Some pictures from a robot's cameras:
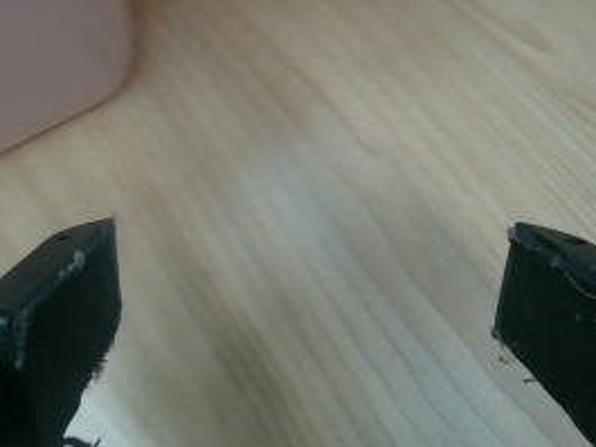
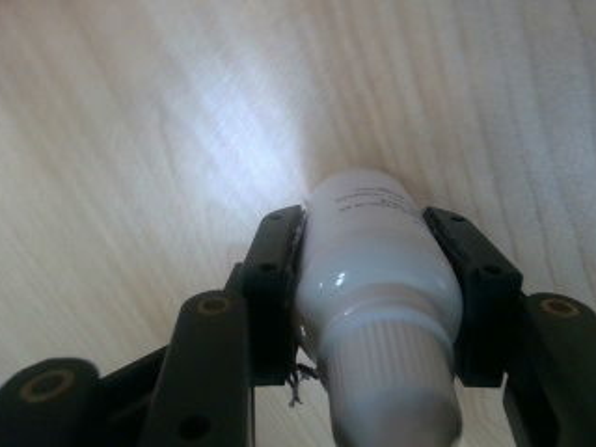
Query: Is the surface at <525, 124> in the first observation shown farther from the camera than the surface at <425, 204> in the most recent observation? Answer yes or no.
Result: yes
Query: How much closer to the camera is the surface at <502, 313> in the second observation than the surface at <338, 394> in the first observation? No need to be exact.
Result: 8 centimetres
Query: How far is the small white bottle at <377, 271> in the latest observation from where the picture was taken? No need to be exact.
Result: 7 centimetres
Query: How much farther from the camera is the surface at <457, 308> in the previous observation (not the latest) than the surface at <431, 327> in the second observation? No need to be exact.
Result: 10 centimetres
